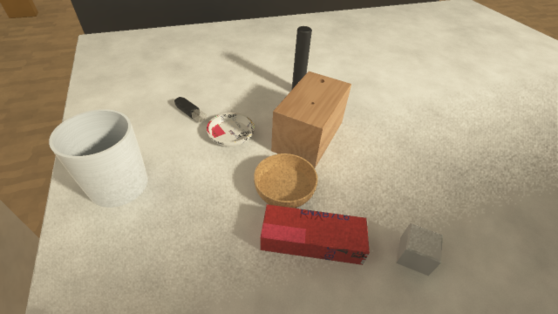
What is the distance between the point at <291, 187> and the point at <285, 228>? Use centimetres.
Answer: 6.0
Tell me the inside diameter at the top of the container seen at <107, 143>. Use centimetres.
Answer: 5.6
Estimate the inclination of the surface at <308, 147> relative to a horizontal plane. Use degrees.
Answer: 90
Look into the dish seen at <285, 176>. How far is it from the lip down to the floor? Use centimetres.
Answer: 1.5
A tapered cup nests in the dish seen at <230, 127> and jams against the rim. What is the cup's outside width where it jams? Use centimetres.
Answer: 5.0
